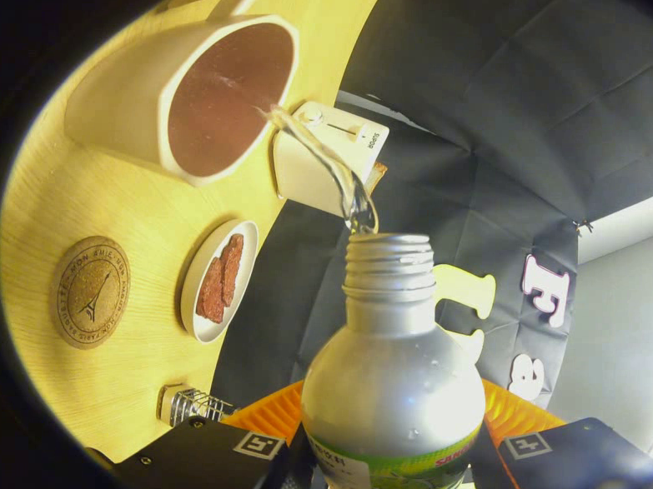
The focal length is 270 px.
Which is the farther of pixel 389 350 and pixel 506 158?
pixel 506 158

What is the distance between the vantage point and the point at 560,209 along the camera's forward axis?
3.392 feet

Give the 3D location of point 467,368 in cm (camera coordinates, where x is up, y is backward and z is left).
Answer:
(-4.6, -7.0, -4.3)

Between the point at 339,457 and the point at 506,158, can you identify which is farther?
the point at 506,158

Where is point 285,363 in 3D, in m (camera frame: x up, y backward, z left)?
(-0.331, -0.618, 0.117)

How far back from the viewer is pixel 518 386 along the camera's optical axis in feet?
2.338

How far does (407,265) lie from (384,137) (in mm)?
377

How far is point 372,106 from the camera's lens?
0.946 metres

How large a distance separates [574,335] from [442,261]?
1.966m

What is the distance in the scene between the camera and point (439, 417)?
58mm

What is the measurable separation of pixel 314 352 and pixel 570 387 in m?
2.162

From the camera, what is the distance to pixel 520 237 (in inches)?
35.51

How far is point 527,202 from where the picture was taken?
97.9 centimetres

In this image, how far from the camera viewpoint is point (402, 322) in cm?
7.6

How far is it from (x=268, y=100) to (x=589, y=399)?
8.092 ft

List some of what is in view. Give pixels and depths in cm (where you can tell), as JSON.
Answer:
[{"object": "counter", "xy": [97, 381]}, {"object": "bottle", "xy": [392, 390], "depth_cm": 6.4}, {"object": "small dish", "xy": [218, 280], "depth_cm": 33.1}, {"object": "cup", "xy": [188, 94]}, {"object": "coaster", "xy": [91, 291]}]

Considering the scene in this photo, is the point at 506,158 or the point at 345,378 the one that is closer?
the point at 345,378

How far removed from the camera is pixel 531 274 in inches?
34.08
